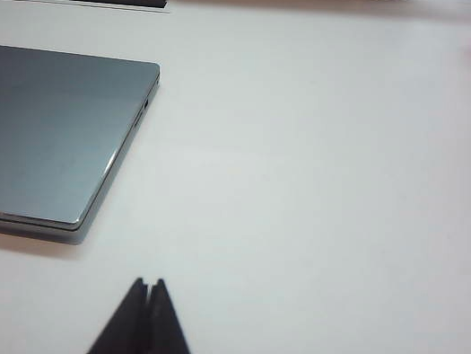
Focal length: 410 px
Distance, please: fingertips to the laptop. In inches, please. 10.4
